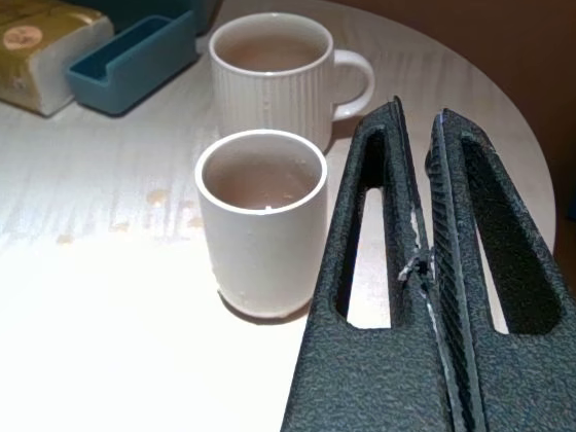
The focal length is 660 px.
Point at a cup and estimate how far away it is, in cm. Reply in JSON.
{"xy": [282, 43], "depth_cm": 53.8}
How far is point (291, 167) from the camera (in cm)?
40.0
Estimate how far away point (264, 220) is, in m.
0.34
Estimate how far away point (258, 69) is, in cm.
55.0
